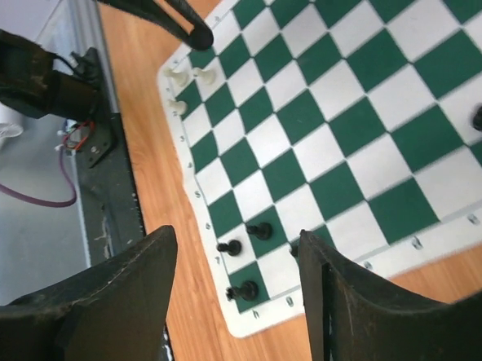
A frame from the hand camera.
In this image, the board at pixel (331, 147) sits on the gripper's right.
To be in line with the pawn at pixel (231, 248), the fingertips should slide 0.5in left.
